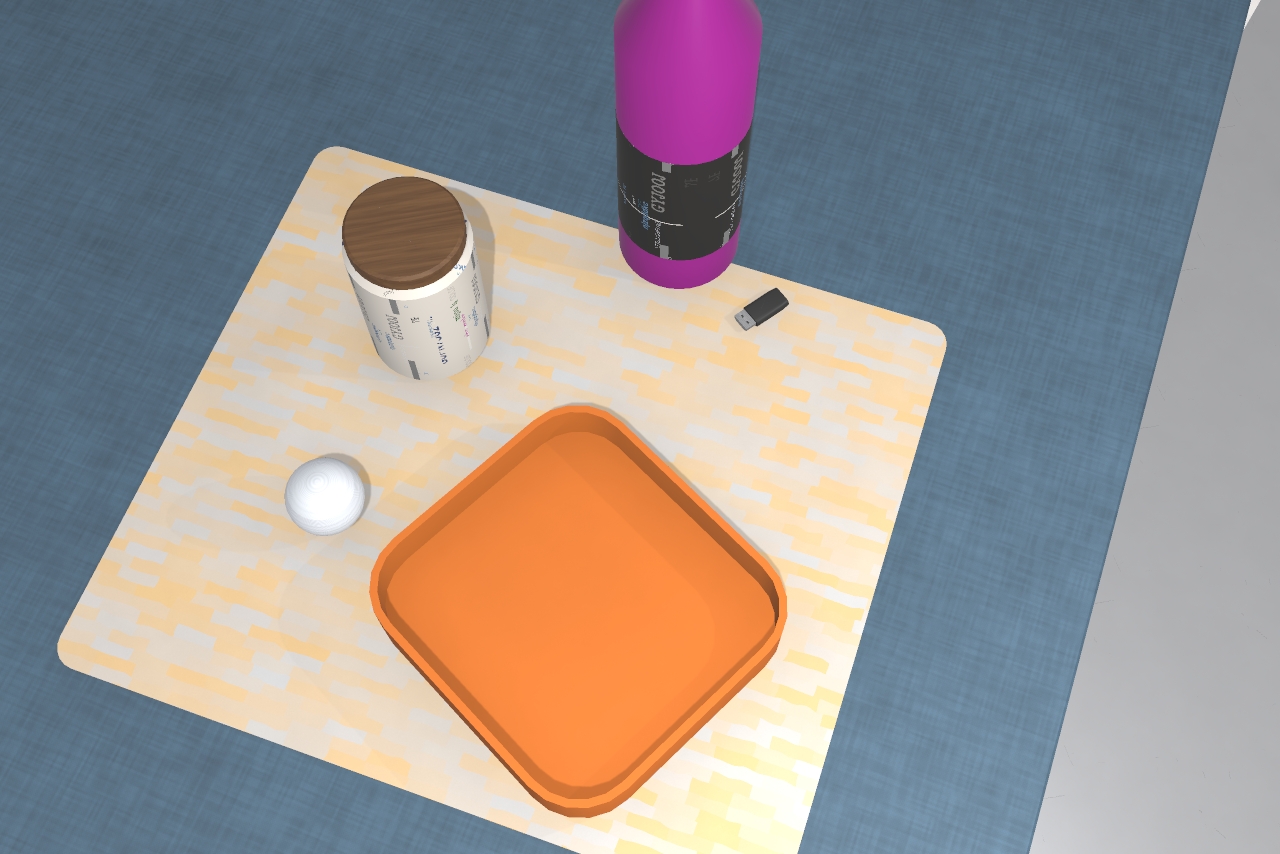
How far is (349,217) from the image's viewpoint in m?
0.91

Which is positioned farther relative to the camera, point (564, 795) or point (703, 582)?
point (703, 582)

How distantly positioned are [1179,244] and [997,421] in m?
0.21

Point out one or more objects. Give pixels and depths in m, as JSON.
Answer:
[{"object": "ball", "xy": [324, 496], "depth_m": 0.924}, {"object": "jar", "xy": [416, 277], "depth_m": 0.890}]

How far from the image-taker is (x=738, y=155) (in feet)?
3.03

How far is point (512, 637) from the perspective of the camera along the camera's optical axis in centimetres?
93.4

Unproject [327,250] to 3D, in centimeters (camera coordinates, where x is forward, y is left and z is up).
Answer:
(105.8, 22.9, 13.0)

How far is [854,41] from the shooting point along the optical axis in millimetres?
1139

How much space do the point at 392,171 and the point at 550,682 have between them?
41.3 centimetres

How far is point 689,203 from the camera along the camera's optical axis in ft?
3.09

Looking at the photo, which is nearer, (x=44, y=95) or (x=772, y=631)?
(x=772, y=631)

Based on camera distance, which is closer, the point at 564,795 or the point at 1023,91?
the point at 564,795

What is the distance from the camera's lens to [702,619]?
0.94m

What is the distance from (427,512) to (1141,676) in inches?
47.63

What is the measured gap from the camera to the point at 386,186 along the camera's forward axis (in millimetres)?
916

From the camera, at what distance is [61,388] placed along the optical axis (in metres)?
1.01

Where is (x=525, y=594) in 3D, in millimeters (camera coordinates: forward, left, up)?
(946, 75, -110)

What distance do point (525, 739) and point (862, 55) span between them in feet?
1.94
